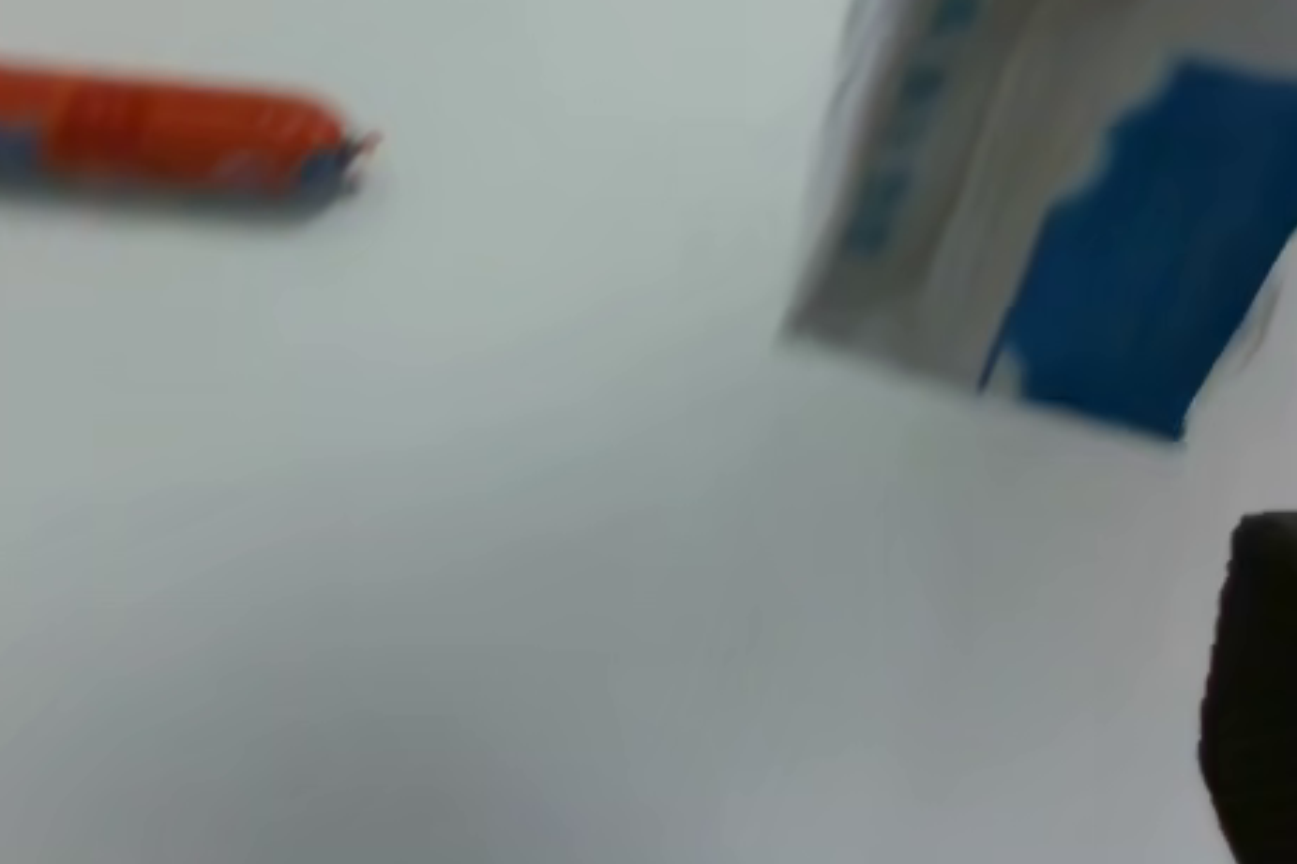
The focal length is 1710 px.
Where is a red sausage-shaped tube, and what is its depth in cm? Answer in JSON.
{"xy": [46, 130], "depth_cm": 44.2}
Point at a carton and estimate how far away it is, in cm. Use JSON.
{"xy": [1087, 94], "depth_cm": 15.4}
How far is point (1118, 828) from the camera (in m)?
0.385
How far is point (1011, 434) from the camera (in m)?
0.419
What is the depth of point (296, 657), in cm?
41.5
